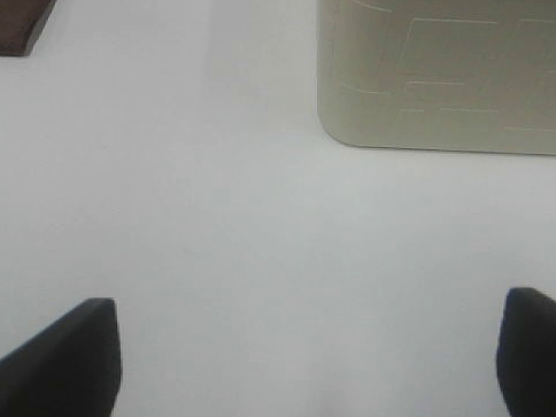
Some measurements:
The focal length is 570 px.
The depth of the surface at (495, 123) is 381 mm.
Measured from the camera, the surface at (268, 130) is 427 mm away.
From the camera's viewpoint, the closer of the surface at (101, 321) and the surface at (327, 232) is the surface at (101, 321).
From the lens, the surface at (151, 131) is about 424 mm away.
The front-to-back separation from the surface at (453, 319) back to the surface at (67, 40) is 118 mm.
